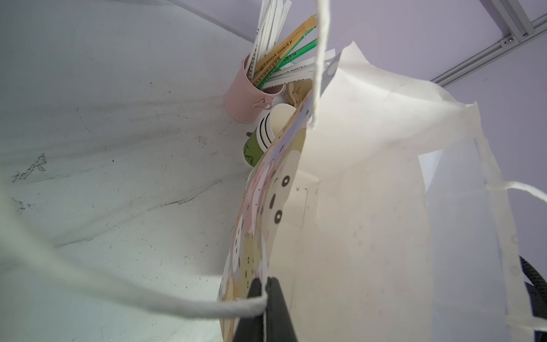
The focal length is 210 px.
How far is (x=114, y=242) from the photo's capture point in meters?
0.314

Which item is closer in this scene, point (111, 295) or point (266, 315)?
point (266, 315)

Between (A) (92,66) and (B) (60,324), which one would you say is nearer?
(B) (60,324)

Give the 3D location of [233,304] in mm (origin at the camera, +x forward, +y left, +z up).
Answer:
(78, 15, -47)

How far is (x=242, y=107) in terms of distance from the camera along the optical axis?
44.9 centimetres

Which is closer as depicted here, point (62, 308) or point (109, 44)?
point (62, 308)

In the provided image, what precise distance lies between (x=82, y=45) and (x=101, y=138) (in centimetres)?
16.9

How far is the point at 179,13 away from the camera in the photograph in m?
0.486

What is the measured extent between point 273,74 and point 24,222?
1.503 ft

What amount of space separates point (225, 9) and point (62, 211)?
53.9cm

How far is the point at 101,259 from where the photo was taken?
0.300m

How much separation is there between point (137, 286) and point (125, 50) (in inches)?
15.95

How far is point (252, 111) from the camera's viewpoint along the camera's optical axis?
1.502 ft

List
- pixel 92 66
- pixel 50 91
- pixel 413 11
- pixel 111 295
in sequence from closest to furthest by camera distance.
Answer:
pixel 111 295, pixel 50 91, pixel 92 66, pixel 413 11

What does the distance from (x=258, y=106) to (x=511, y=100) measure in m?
0.735

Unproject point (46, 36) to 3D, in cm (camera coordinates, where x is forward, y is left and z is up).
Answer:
(33.7, 38.4, 21.3)

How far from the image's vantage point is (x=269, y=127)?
35.2 centimetres

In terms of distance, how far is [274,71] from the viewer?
0.434 metres

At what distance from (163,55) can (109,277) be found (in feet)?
1.319

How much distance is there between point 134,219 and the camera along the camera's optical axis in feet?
1.099

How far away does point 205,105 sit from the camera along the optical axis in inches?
18.04

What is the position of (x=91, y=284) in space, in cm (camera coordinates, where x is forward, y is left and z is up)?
(28.5, 25.8, -15.0)

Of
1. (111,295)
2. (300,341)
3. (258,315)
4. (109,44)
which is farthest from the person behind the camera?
(109,44)
